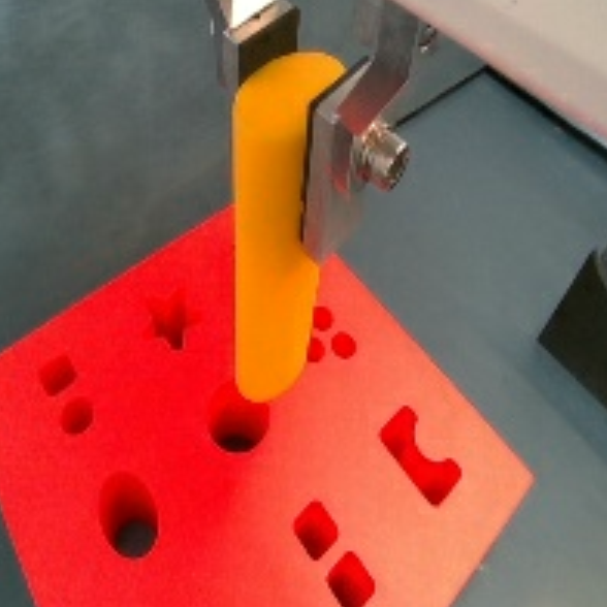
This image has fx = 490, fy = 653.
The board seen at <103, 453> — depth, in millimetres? 249
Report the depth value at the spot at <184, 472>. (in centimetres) 25.0
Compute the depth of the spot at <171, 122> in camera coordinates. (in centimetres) 37.3
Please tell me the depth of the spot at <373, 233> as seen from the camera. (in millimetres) 432
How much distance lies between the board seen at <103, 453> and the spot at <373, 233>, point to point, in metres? 0.269
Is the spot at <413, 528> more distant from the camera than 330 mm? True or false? false
